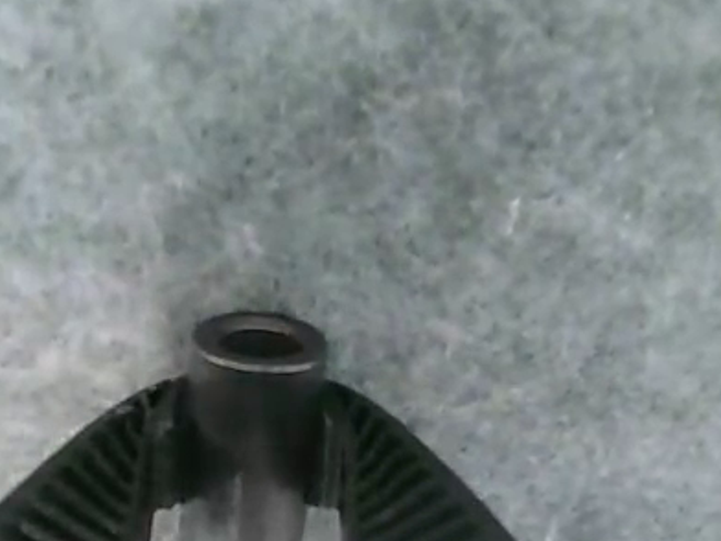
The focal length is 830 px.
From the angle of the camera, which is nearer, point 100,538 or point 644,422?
point 100,538

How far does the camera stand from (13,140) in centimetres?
10.3

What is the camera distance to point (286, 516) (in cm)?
10.9

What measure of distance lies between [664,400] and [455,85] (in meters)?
0.055

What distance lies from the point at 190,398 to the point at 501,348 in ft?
0.144

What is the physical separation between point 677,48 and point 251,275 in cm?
6.1

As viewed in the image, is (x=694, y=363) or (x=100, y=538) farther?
(x=694, y=363)

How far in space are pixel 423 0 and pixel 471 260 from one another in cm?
3.4

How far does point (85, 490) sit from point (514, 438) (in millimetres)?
62

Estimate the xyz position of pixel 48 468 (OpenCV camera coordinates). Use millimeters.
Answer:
(-37, 23, 96)

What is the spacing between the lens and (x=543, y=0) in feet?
0.342

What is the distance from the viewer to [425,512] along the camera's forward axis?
96mm

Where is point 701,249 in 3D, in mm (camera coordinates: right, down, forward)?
(45, -3, 117)

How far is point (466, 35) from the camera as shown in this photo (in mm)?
105

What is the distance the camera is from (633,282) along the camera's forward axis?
4.64 inches

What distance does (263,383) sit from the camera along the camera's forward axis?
0.326 ft

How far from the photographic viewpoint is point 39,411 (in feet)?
0.380

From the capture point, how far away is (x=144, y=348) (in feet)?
0.375

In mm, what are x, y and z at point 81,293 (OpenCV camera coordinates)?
(-38, 3, 111)

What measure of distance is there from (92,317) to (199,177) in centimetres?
2.5
